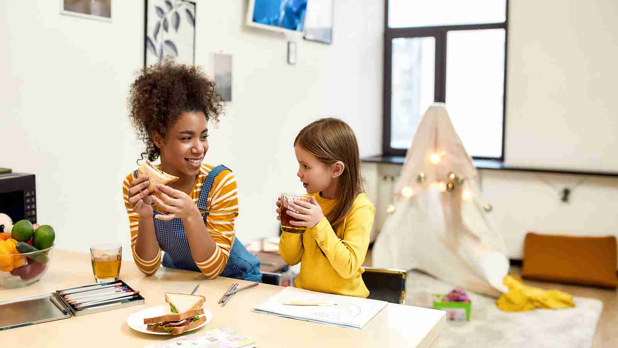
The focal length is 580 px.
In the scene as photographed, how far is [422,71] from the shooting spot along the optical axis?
5.11 meters

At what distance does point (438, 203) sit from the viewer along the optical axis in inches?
156

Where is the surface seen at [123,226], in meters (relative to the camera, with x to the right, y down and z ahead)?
(-0.87, 0.25, 2.74)

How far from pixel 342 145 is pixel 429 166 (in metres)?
2.36

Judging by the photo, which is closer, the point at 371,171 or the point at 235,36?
the point at 235,36

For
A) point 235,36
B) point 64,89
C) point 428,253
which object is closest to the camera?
point 64,89

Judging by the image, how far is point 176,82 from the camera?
5.55 feet

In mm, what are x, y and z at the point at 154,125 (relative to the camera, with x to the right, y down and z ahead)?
(-443, -138, 1680)

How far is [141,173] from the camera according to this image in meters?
1.51

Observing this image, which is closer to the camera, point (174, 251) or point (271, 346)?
point (271, 346)

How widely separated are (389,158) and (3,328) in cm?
412

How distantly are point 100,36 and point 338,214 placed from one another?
151cm

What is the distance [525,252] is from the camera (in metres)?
4.41

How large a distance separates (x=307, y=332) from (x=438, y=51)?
419 centimetres

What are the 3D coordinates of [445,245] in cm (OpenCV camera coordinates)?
(93, 49, 399)

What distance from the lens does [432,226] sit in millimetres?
3986

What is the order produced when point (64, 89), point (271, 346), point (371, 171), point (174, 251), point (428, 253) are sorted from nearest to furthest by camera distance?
point (271, 346) < point (174, 251) < point (64, 89) < point (428, 253) < point (371, 171)

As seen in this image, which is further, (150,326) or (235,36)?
(235,36)

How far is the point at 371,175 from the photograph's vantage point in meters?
4.98

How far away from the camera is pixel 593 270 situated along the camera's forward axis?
4117mm

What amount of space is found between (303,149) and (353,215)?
23 centimetres

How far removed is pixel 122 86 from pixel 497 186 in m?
3.07

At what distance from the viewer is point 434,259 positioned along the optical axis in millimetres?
4055
